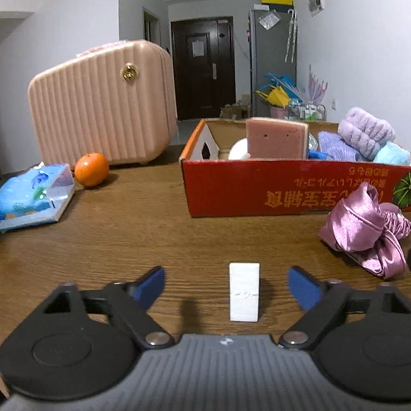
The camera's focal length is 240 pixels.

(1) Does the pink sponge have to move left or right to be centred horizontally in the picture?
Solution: left
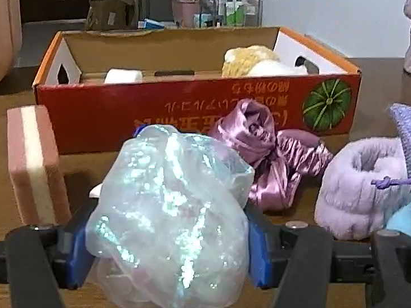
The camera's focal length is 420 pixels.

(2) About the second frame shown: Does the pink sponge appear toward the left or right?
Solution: left
